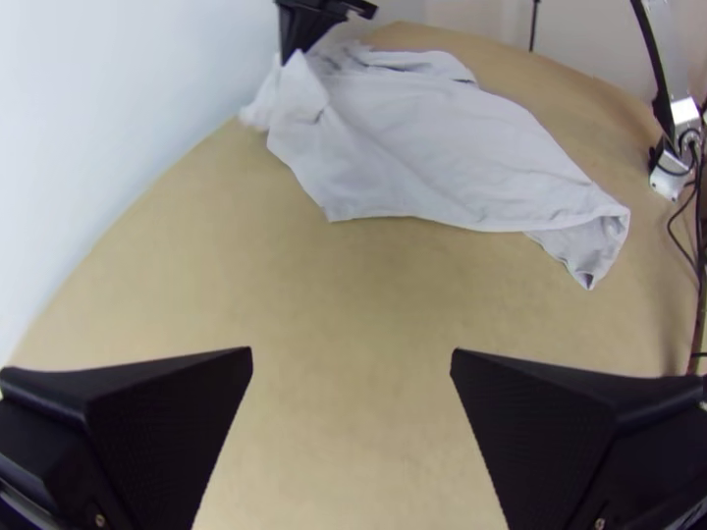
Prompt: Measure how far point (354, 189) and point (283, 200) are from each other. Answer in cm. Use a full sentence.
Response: Measured point to point, point (354, 189) and point (283, 200) are 8.9 cm apart.

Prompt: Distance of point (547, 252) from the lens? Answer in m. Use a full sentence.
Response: The z-distance from the camera to point (547, 252) is 0.319 m.

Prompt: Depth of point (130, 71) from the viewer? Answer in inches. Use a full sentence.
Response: Relative to the camera, point (130, 71) sits at a depth of 14.4 in.

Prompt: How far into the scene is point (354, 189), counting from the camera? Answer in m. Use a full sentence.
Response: From the viewpoint of this photo, point (354, 189) is 0.398 m away.

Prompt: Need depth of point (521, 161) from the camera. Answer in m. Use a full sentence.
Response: Point (521, 161) sits 0.385 m from the camera.

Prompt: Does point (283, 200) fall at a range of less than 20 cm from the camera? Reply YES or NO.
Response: NO.

